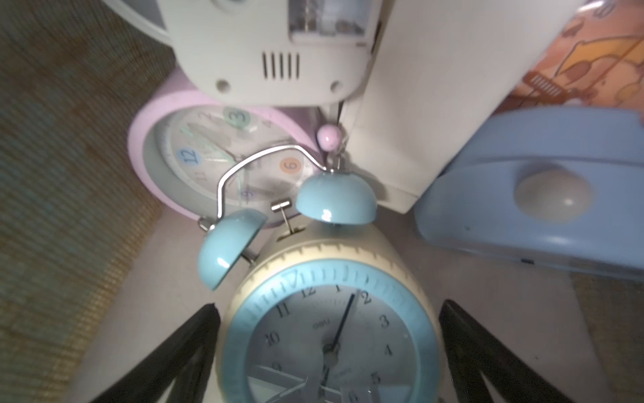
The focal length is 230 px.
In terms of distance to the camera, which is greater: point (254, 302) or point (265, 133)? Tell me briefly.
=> That's point (265, 133).
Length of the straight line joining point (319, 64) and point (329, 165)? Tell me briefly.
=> 4.2 cm
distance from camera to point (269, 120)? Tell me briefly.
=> I'd say 8.4 cm.
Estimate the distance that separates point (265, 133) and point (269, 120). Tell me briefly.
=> roughly 0.9 cm
